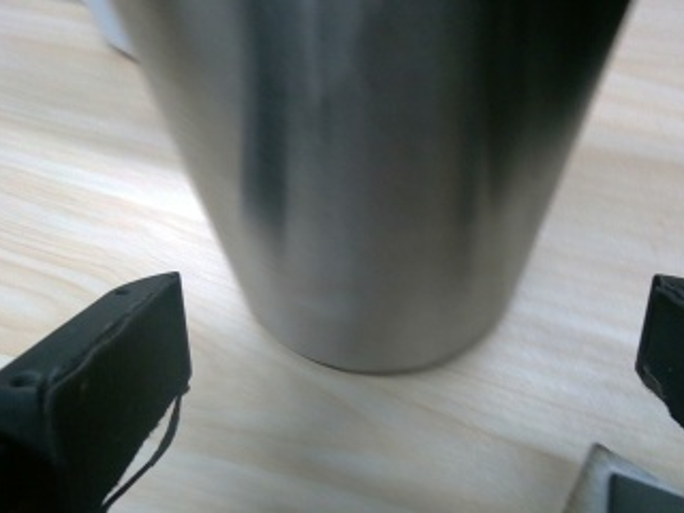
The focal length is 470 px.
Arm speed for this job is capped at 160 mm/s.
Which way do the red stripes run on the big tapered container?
It has no stripes; it's plain silver

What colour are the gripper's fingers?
Black

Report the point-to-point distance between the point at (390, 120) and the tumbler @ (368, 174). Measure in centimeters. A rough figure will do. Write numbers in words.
one centimetre

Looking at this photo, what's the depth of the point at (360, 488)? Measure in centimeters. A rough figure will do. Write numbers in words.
eleven centimetres

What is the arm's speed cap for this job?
160 mm/s

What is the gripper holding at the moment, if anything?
Nothing

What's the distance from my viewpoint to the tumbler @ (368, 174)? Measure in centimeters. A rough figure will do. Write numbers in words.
seven centimetres

